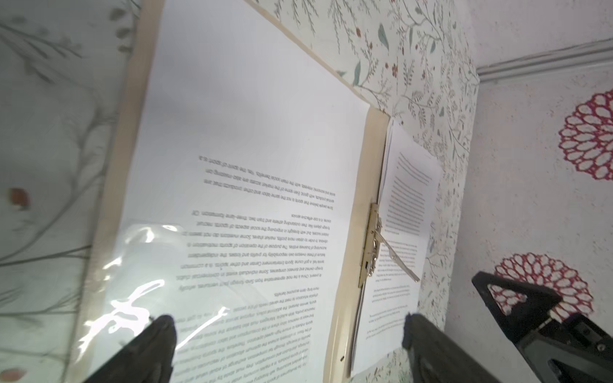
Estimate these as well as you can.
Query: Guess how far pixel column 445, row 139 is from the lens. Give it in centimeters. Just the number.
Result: 52
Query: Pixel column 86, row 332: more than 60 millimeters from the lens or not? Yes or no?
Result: Yes.
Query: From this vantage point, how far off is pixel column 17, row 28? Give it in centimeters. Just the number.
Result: 9
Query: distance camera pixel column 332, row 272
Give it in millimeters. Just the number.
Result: 262
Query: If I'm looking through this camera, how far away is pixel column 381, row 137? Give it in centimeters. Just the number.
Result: 31
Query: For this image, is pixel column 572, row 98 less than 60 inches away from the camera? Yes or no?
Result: Yes.
